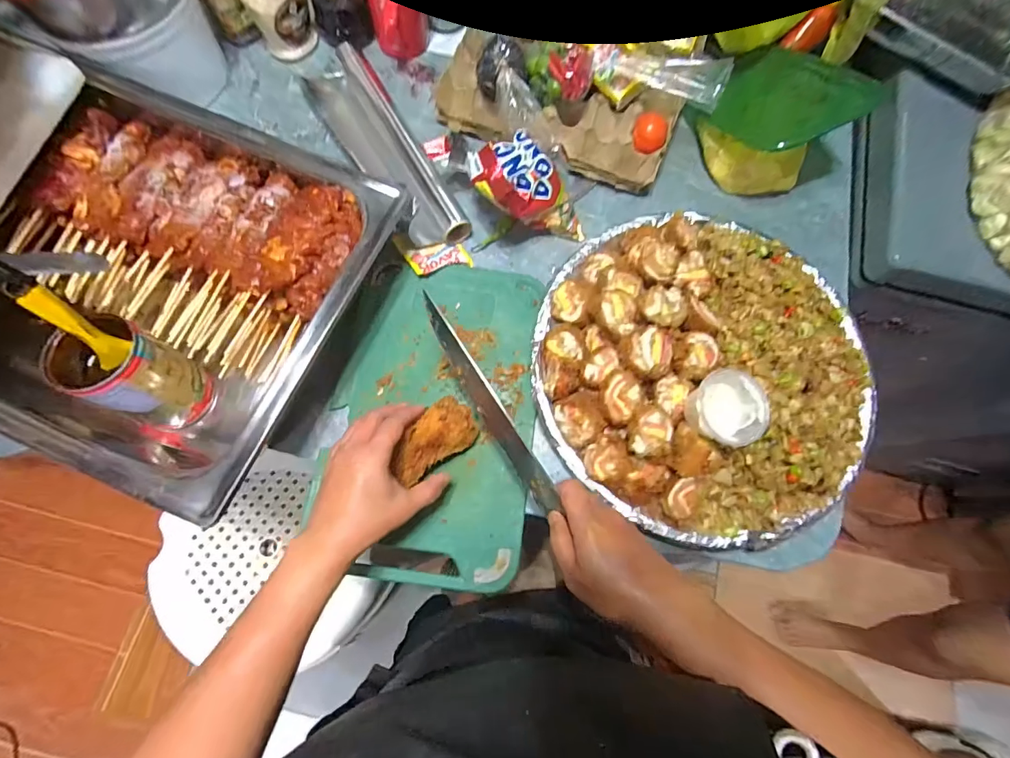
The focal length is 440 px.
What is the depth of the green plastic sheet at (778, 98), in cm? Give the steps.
Edge pixels: (695, 116), (882, 87)
Physical size ≈ 23.0 cm
Apparent size = √((882 − 695)² + (116 − 87)²) = 189 px
Depth = focal length × physical size / apparent size = 440 × 23.0 / 189 = 53.5 cm
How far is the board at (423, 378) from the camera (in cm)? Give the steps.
Edge pixels: (451, 266), (433, 587)
Physical size ≈ 34.4 cm
Apparent size = √((451 − 433)² + (587 − 266)²) = 322 px
Depth = focal length × physical size / apparent size = 440 × 34.4 / 322 = 47.0 cm
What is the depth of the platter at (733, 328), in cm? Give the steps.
Edge pixels: (531, 379), (873, 379)
Physical size ≈ 35.1 cm
Apparent size = 873 − 531 = 342 px
Depth = focal length × physical size / apparent size = 440 × 35.1 / 342 = 45.2 cm
